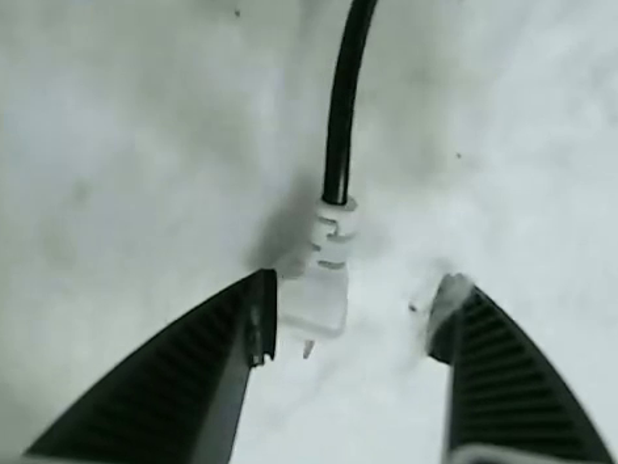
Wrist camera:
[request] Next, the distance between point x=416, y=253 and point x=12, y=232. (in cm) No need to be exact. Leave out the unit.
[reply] 10
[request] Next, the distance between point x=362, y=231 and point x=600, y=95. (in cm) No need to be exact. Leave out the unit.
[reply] 6
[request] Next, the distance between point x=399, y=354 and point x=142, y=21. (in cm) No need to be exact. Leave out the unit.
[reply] 10
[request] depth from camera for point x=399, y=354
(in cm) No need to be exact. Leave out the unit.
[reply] 16
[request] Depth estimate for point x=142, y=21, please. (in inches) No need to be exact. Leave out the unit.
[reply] 5
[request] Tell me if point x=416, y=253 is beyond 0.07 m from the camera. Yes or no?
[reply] yes
